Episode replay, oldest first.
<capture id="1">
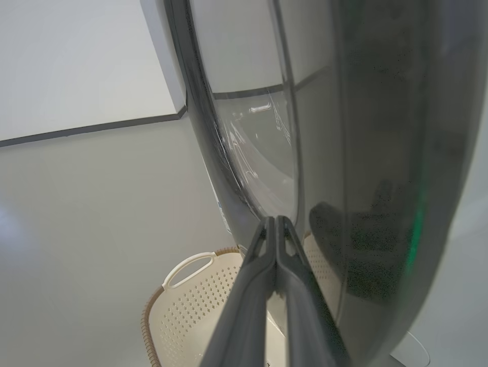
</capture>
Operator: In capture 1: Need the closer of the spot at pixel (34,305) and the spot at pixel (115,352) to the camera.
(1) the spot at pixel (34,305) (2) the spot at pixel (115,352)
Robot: (2) the spot at pixel (115,352)
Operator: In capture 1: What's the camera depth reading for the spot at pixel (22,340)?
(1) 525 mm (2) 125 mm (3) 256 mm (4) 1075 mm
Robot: (1) 525 mm
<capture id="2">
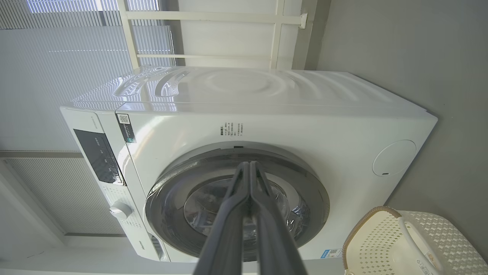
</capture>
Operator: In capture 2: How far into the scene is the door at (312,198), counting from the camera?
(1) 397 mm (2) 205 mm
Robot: (1) 397 mm
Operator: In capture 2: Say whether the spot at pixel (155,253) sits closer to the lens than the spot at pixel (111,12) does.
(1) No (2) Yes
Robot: (2) Yes
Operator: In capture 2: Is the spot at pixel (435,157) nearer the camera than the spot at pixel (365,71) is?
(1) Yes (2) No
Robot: (1) Yes
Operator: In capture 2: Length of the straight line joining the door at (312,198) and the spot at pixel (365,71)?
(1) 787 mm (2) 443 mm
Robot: (2) 443 mm
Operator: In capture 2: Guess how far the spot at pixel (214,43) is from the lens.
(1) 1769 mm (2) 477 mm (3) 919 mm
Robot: (3) 919 mm
